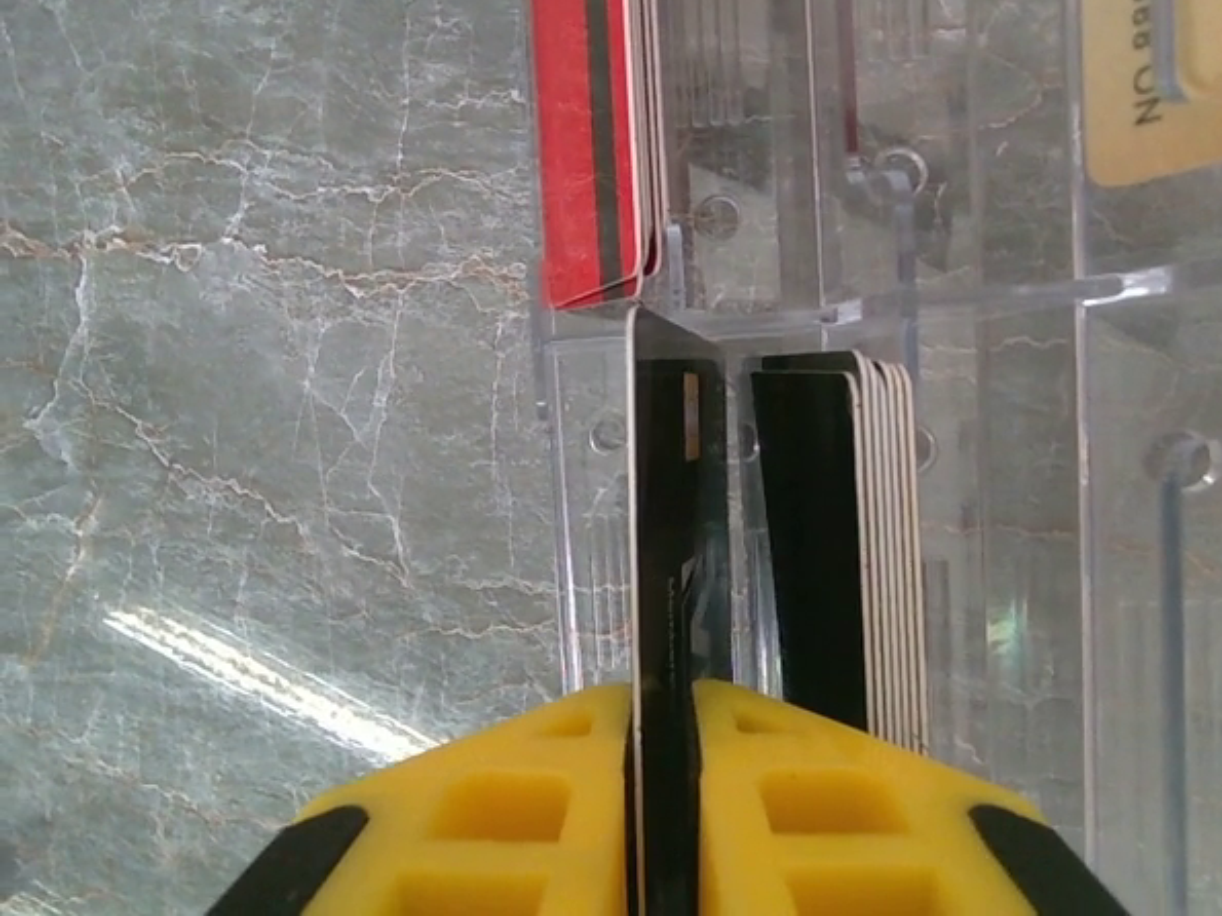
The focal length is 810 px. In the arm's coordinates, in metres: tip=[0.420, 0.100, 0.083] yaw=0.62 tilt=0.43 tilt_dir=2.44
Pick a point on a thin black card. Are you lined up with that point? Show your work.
Thin black card: at (662, 506)
Where the gripper would land: (668, 718)
Offset right in the picture ≈ 0.001 m
Offset up in the picture ≈ 0.027 m
Picture right, in the arm's axes = (cos(yaw), sin(yaw)) = (cos(0.62), sin(0.62)) = (0.814, 0.581)
Picture up, in the arm's axes = (-sin(yaw), cos(yaw)) = (-0.581, 0.814)
Move = offset right × picture right + offset up × picture up = 0.001 × (0.814, 0.581) + 0.027 × (-0.581, 0.814) = (-0.015, 0.023) m
Target = tip + move = (0.420, 0.100) + (-0.015, 0.023) = (0.405, 0.123) m
Distance to move = √((-0.015)² + 0.023²) = 0.027 m
Lined up (within 0.02 m)? 0.027 ≥ 0.02, so no
